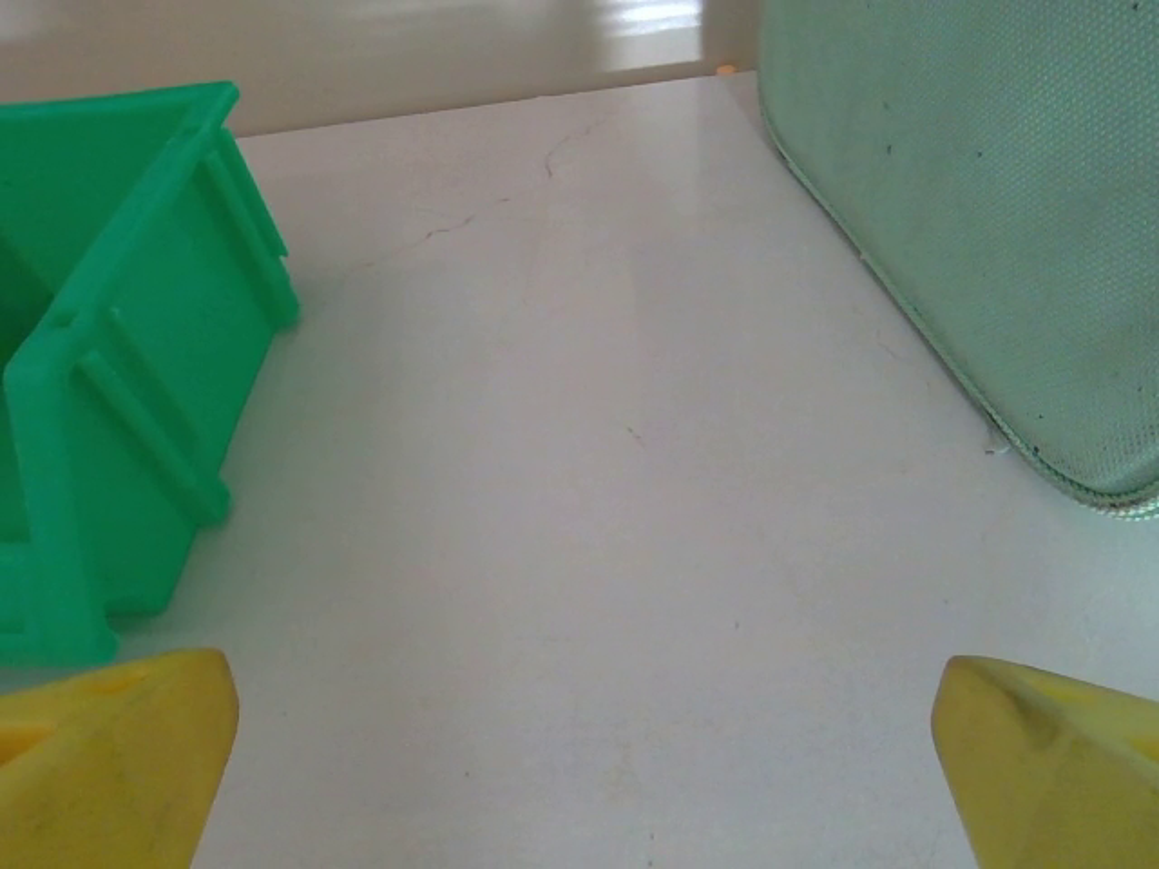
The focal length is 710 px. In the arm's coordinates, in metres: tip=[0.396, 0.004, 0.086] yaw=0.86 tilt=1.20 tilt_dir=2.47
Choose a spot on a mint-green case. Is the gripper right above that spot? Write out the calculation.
Mint-green case: at (978, 218)
Spot straight below the gripper: (618, 828)
Gap right in the image: about 0.108 m
Gap up in the image: about 0.139 m
Image right, in the arm's axes = (cos(yaw), sin(yaw)) = (cos(0.86), sin(0.86)) = (0.652, 0.758)
Image up, in the arm's axes = (-sin(yaw), cos(yaw)) = (-0.758, 0.652)
Move = gap right * image right + gap up * image up = 0.108 * (0.652, 0.758) + 0.139 * (-0.758, 0.652) = (-0.035, 0.172) m
Target = tip + move = (0.396, 0.004) + (-0.035, 0.172) = (0.361, 0.176) m
Length of the move = sqrt((-0.035)^2 + 0.172^2) = 0.176 m
Lined up (within 0.02 m)? 0.176 >= 0.02, so no
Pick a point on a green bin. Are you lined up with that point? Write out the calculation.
Green bin: at (127, 362)
Spot straight below the gripper: (618, 828)
Gap right in the image: about -0.117 m
Gap up in the image: about 0.093 m
Image right, in the arm's axes = (cos(yaw), sin(yaw)) = (cos(0.86), sin(0.86)) = (0.652, 0.758)
Image up, in the arm's axes = (-sin(yaw), cos(yaw)) = (-0.758, 0.652)
Move = gap right * image right + gap up * image up = -0.117 * (0.652, 0.758) + 0.093 * (-0.758, 0.652) = (-0.147, -0.028) m
Target = tip + move = (0.396, 0.004) + (-0.147, -0.028) = (0.249, -0.024) m
Length of the move = sqrt((-0.147)^2 + (-0.028)^2) = 0.150 m
Lined up (within 0.02 m)? 0.150 >= 0.02, so no
